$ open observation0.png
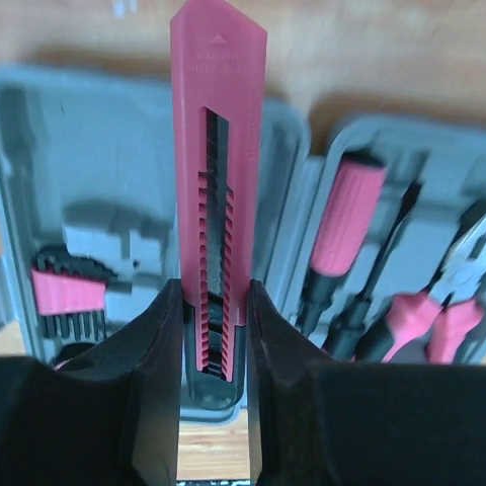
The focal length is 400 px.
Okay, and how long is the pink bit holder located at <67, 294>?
1.3 inches
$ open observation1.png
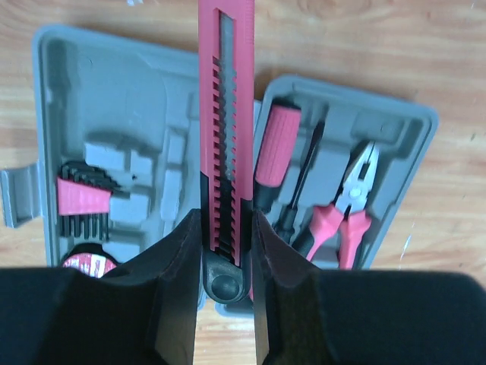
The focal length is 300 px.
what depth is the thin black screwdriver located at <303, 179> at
8.2 inches
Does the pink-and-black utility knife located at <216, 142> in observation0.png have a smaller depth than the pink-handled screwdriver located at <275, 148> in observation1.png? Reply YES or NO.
YES
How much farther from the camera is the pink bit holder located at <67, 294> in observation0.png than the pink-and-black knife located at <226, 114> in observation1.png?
2.7 inches
